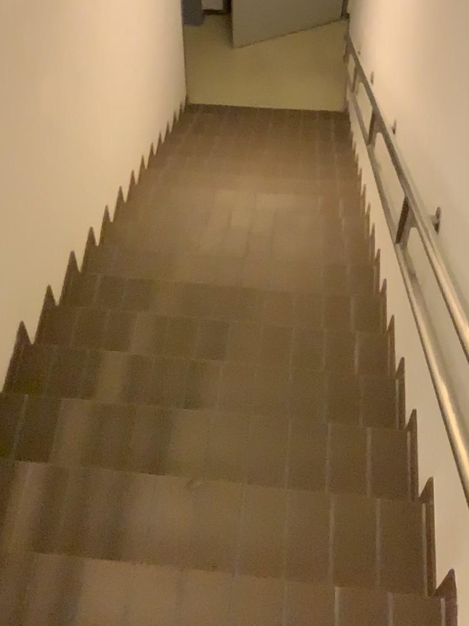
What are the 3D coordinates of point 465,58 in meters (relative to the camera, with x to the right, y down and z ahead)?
(0.53, -0.59, 2.15)

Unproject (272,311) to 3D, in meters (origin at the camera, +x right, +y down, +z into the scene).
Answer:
(0.14, -0.01, 3.29)

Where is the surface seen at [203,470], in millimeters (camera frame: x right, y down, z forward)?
(-78, 402, 2349)

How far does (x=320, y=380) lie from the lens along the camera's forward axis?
2800mm

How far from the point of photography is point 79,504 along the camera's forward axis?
221cm

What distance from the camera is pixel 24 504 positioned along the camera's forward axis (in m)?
2.17

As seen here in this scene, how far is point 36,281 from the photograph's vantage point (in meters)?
3.08

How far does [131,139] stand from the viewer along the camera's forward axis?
4593 mm

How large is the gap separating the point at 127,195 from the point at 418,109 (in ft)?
6.22

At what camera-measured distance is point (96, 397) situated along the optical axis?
8.77ft

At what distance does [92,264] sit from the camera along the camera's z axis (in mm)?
3619

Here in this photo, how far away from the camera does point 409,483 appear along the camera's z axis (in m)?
2.28

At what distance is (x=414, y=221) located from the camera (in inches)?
102

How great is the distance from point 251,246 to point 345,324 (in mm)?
854

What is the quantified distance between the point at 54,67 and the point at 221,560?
5.84 ft
